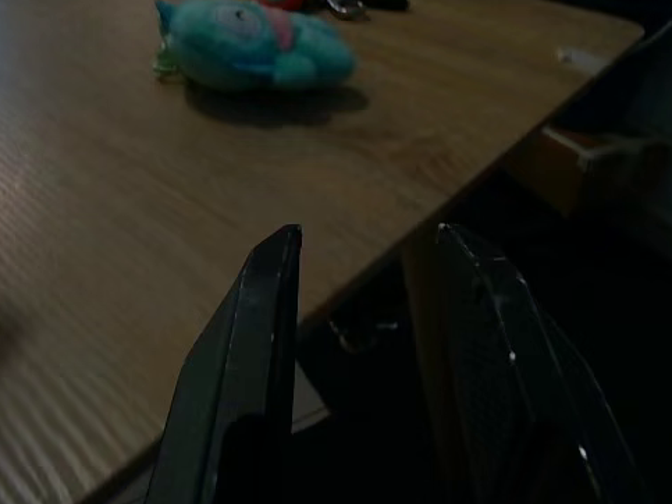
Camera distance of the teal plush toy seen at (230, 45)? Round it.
11in.

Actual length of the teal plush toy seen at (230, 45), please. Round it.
4in.

